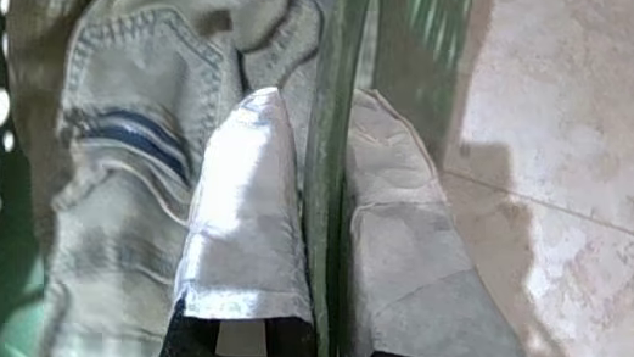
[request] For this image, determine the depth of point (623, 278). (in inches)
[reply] 25.6 inches
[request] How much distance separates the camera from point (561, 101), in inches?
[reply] 26.4 inches
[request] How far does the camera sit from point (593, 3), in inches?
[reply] 26.7 inches
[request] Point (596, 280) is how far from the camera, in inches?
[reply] 25.6 inches
